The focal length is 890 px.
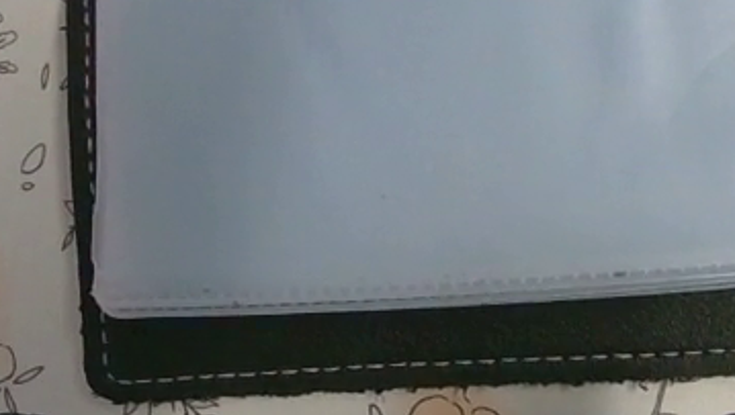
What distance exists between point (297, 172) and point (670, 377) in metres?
0.06

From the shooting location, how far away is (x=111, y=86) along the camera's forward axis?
0.399ft

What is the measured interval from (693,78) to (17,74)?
98mm

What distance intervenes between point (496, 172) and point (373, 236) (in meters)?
0.02

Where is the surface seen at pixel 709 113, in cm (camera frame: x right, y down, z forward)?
(4.4, -1.2, 11.5)

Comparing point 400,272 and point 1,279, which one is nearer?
point 400,272

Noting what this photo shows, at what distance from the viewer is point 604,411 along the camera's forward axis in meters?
0.12

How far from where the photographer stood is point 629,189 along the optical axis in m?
0.11

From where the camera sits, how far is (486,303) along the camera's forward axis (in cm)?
11.0

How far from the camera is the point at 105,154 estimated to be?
0.12 metres

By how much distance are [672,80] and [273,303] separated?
2.36 inches

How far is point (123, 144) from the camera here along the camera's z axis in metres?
0.12

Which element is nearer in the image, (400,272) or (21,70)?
(400,272)

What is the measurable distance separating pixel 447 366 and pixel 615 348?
22 mm

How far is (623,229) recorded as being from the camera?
4.36 inches

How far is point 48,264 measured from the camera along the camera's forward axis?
0.430ft

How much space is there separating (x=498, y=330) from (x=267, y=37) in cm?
5.1

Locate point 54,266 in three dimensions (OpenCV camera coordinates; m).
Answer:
(-0.046, 0.009, 0.131)

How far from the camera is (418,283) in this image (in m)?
0.11

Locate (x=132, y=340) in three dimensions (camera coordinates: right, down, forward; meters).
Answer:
(-0.032, 0.018, 0.123)
